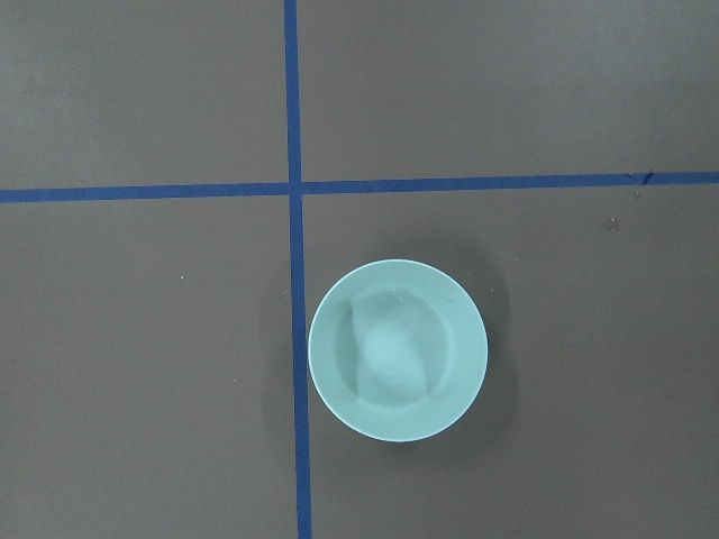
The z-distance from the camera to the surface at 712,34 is 44 cm.
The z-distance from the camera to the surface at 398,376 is 39 cm.
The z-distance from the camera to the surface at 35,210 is 40 cm.
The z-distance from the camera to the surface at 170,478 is 37 cm.
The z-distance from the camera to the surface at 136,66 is 41 cm.
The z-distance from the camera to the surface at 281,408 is 39 cm.
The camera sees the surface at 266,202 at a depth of 40 cm.
